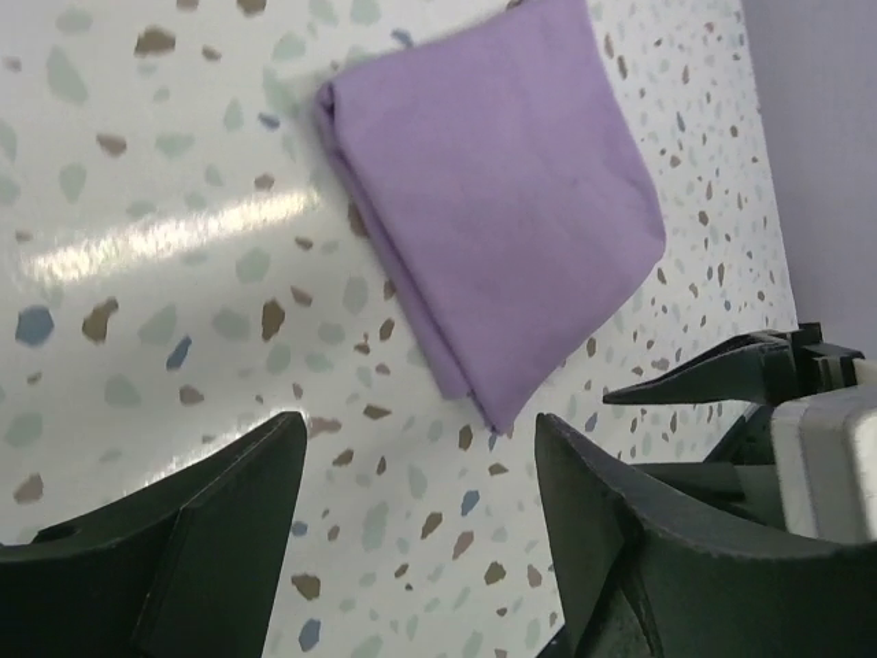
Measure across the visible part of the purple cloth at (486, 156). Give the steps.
Physical size ≈ 22.5 cm
Edge pixels: (442, 41), (563, 359)
Apparent size = √((563 - 442)² + (359 - 41)²) = 340 px
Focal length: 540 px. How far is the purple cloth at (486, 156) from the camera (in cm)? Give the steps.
Distance = focal length · physical size / apparent size = 540 · 22.5 / 340 = 35.7 cm
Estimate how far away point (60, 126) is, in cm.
21.5
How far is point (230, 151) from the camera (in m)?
0.257
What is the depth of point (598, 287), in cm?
40.1
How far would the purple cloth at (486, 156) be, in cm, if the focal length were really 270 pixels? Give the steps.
Distance = focal length · physical size / apparent size = 270 · 22.5 / 340 = 17.9 cm
